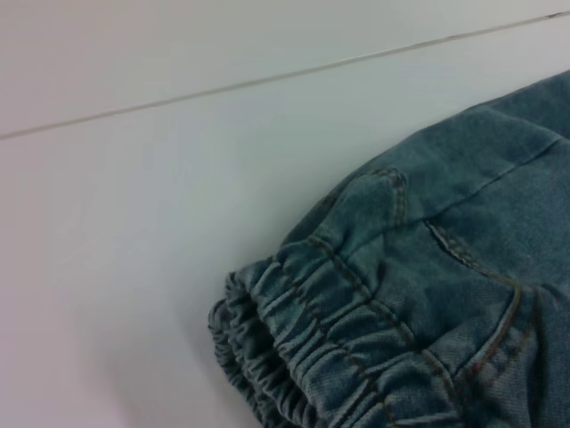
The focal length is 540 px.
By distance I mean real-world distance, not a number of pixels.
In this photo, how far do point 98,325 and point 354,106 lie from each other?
0.201m

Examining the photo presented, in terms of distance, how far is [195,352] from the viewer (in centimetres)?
22.6

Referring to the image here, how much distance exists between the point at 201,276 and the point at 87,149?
0.102 metres

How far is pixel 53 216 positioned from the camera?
0.262 meters

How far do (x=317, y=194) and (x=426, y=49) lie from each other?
0.168m

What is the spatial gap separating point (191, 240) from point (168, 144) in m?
0.067

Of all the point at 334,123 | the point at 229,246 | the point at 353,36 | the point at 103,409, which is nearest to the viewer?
the point at 103,409

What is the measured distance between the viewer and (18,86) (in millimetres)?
318

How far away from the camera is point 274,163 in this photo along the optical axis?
0.300 m

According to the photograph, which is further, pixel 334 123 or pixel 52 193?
pixel 334 123

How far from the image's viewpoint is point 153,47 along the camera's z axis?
35.6 cm

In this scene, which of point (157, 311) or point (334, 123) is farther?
point (334, 123)

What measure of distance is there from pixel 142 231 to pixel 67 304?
48 millimetres

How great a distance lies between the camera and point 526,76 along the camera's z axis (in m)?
0.381

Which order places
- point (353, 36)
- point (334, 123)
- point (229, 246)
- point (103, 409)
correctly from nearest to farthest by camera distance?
point (103, 409)
point (229, 246)
point (334, 123)
point (353, 36)

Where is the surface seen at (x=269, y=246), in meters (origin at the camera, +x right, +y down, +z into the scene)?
(-0.005, 0.014, 0.264)

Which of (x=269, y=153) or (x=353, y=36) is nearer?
(x=269, y=153)

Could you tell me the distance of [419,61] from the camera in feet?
1.239

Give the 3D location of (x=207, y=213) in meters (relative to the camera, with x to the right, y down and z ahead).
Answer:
(-0.036, -0.002, 0.273)

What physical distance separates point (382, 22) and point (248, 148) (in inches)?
6.78

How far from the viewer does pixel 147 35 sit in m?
0.364

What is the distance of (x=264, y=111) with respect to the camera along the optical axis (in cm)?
32.6

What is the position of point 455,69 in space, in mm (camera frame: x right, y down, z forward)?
(121, -101, 376)
